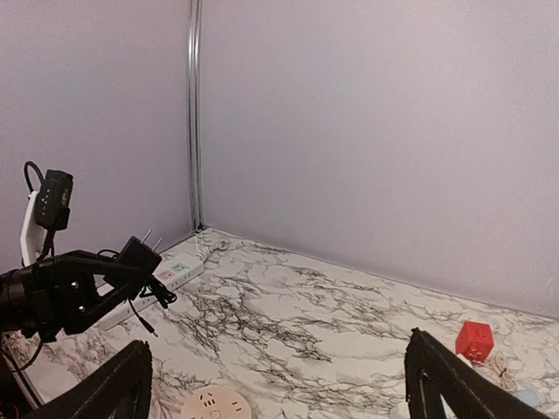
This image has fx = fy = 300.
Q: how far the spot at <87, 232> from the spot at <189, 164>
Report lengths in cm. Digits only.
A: 41.0
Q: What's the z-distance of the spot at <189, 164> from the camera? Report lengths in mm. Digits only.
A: 964
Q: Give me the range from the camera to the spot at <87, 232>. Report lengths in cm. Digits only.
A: 66.7
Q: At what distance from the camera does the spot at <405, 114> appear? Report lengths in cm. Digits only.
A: 61.8
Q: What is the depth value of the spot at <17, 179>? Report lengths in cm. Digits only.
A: 47.8
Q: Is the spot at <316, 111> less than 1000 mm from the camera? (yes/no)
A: Yes.
